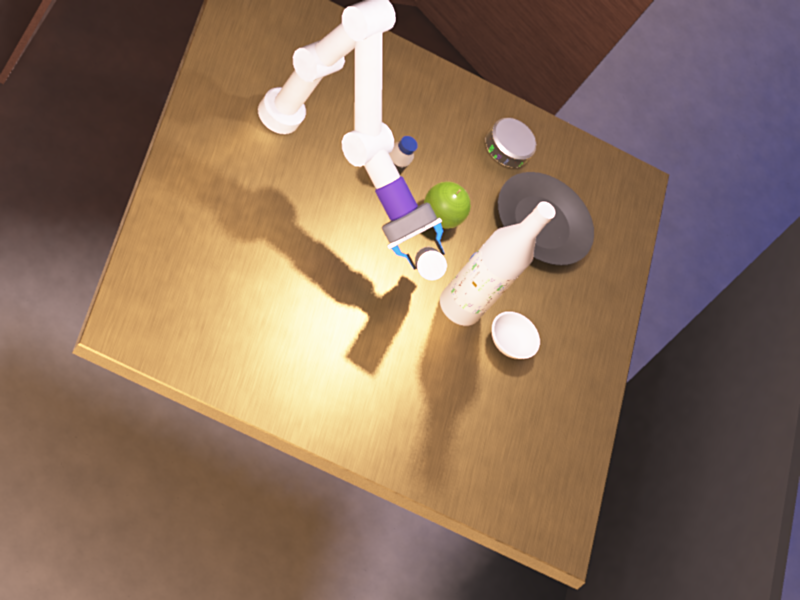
<question>From where this photo was taken, how far away is the point at 701,454? No need to be exact.</question>
<answer>Roughly 4.8 metres.</answer>
<question>Could you estimate how far the bowl at 515,335 is from the camera? No need to be exact.</question>
<answer>Approximately 4.5 metres.</answer>
<question>For the log: distance between the bottle at 493,268 and the plate at 562,230? No need to be exact.</question>
<answer>Straight line: 0.4 metres.</answer>
<question>What's the camera depth reading for the can at 510,142? No need to be exact.</question>
<answer>Somewhere near 4.7 metres.</answer>
<question>Between the point at 480,305 and the bowl at 515,335, how far is it? No need to be exact.</question>
<answer>Close to 0.1 metres.</answer>
